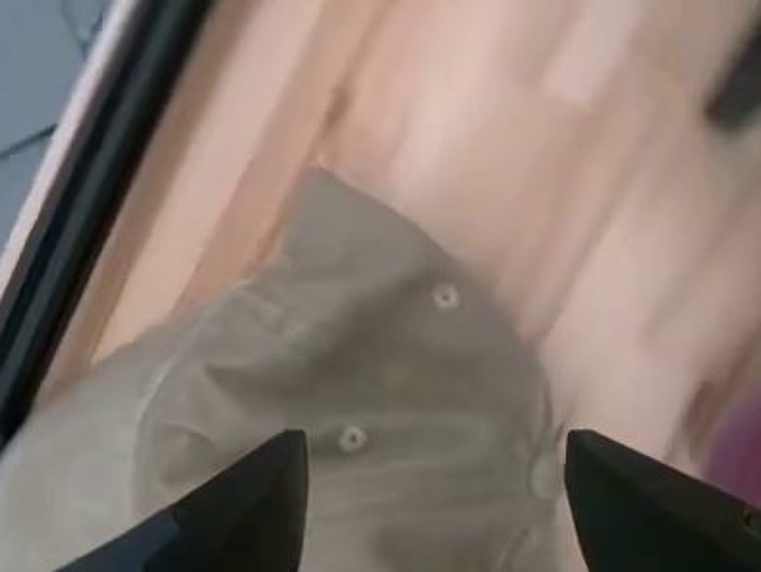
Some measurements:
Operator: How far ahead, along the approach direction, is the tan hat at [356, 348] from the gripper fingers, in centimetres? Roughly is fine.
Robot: About 10 centimetres, forward only.
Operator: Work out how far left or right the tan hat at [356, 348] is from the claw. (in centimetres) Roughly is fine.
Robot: About 2 centimetres to the left.
